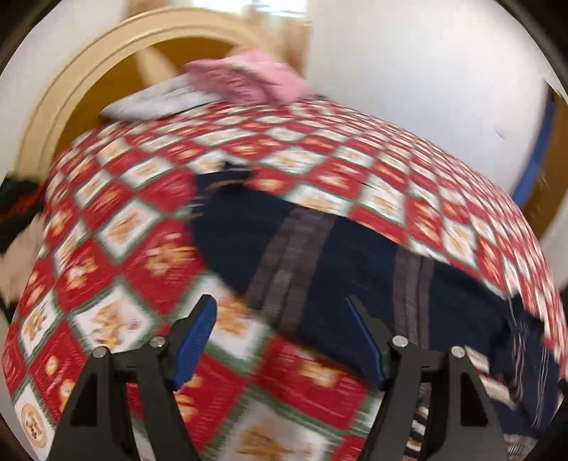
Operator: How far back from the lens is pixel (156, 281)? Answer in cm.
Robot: 20.5 cm from the camera.
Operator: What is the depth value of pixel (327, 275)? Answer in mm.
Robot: Somewhere near 214 mm.
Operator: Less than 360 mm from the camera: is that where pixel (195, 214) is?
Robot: yes
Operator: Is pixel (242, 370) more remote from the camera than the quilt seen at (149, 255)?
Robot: no
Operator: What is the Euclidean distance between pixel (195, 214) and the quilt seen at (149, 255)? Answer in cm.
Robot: 7.8 cm
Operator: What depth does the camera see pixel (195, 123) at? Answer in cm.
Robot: Close to 55.4 cm.
